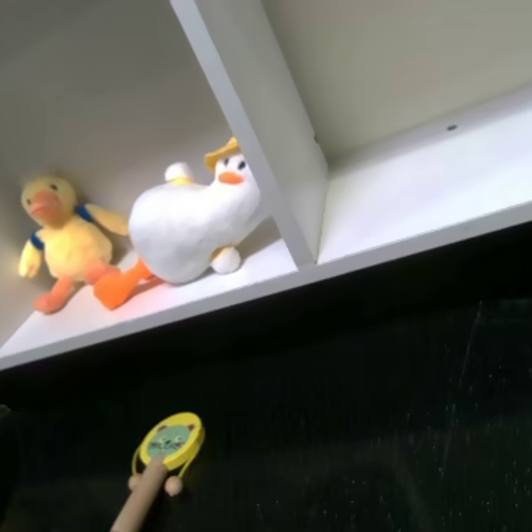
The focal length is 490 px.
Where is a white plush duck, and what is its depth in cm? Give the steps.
Location: (195, 219)
Edges: (154, 187), (193, 278)
Apparent size = √((193 − 154)² + (278 − 187)²) = 99 px
Physical size ≈ 7.4 cm
Depth = focal length × physical size ÷ apparent size = 490 × 7.4 ÷ 99 = 36.6 cm
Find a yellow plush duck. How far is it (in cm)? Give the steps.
Location: (73, 246)
Edges: (26, 242), (112, 246)
Apparent size = √((112 − 26)² + (246 − 242)²) = 86 px
Physical size ≈ 8.4 cm
Depth = focal length × physical size ÷ apparent size = 490 × 8.4 ÷ 86 = 47.9 cm
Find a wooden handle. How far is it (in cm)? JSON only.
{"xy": [136, 509], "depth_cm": 30.7}
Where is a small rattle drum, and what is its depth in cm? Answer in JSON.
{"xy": [169, 449], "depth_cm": 34.3}
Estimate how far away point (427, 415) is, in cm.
28.7
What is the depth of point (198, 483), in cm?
32.2
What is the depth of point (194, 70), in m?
0.415
